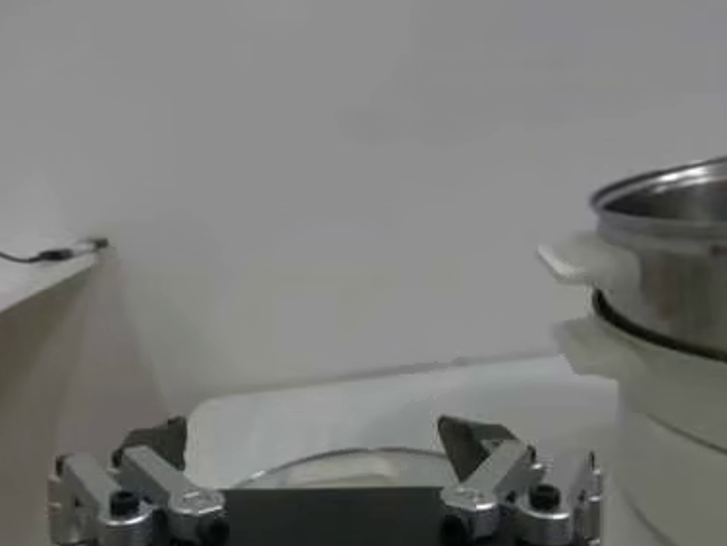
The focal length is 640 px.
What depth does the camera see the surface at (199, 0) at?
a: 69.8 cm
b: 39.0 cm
a: 69.8 cm
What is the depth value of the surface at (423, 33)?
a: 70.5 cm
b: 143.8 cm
a: 70.5 cm
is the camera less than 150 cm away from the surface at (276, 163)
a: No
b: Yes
b: Yes
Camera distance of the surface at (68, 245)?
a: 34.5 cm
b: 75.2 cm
b: 75.2 cm
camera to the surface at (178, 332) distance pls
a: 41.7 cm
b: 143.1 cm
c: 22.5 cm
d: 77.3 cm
d: 77.3 cm
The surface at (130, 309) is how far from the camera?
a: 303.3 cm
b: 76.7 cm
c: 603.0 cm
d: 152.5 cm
b: 76.7 cm
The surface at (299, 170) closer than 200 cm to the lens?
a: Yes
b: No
a: Yes
